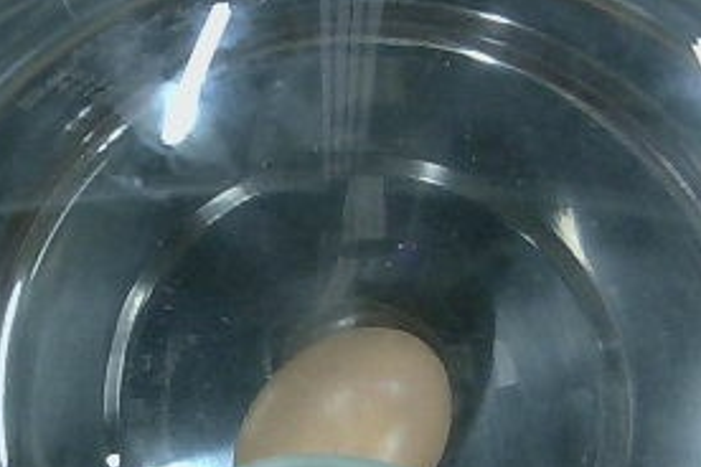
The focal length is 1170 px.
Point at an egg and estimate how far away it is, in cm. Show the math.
Pixel: (364, 394)
Edges: (259, 392), (451, 404)
Apparent span = √((451 - 259)² + (404 - 392)²) = 192 px
Real span ≈ 4.9 cm
Distance from the camera = focal length × real span / apparent span = 1170 × 4.9 / 192 = 29.9 cm
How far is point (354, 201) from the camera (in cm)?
29.6
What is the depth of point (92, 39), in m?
0.24
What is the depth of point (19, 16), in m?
0.22
